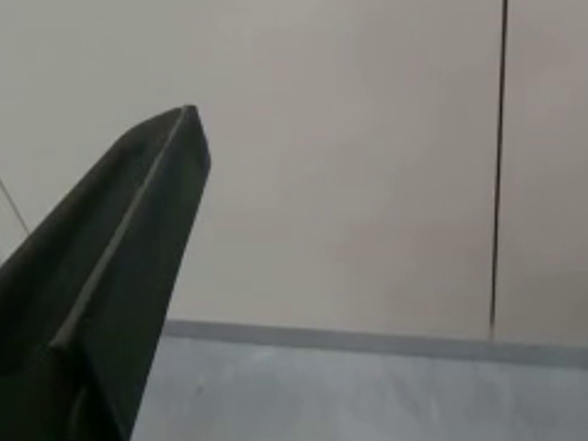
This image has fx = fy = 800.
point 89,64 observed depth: 53.2 cm
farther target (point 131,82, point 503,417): Point 503,417
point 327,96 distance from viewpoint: 50.8 cm
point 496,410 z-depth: 73.5 cm
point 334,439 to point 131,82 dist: 37.9 cm
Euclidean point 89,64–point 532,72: 27.4 cm
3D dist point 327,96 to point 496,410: 37.5 cm
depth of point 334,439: 74.7 cm
